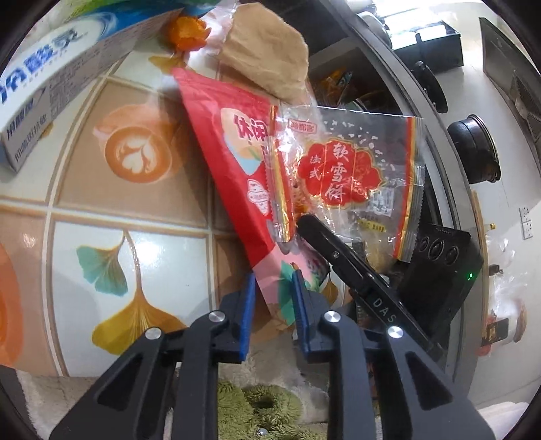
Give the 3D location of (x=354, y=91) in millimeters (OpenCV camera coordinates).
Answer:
(482, -764, 923)

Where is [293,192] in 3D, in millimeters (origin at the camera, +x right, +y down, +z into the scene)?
(19, -28, 165)

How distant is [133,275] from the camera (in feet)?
0.278

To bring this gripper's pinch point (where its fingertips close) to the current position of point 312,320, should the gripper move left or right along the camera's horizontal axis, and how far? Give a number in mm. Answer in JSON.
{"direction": "right", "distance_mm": 18}

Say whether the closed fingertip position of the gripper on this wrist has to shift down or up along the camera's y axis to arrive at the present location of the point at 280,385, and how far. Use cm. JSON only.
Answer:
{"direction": "down", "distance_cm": 13.7}

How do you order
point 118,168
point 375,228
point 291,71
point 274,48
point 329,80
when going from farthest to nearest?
point 329,80 → point 291,71 → point 274,48 → point 375,228 → point 118,168

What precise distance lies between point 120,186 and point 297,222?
125 millimetres

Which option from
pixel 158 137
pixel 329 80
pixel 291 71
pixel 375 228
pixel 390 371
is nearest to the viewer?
pixel 390 371

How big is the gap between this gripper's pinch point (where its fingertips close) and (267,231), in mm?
32

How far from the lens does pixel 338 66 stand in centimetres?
79.3

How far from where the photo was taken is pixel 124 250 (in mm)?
84

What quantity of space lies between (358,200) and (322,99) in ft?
2.996

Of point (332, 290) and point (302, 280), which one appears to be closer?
point (302, 280)

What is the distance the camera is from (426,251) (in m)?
0.150

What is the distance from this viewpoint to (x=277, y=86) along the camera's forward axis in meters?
0.222

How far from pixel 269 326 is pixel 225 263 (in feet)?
0.205

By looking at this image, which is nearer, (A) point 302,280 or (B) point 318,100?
(A) point 302,280

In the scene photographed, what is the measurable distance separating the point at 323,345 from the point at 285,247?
7.9 cm

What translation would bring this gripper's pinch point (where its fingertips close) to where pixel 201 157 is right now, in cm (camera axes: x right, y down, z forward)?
(-4.7, -8.2, 0.2)

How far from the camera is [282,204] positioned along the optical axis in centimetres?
14.8

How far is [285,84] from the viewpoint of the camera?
0.227m

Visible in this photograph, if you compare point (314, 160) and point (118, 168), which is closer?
point (118, 168)

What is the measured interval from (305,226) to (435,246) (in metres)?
0.122

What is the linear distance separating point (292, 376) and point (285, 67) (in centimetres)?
38.2

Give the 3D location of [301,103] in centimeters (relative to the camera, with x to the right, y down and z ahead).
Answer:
(5.3, -20.3, 29.5)

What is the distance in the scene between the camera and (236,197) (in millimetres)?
122

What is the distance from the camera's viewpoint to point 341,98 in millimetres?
855
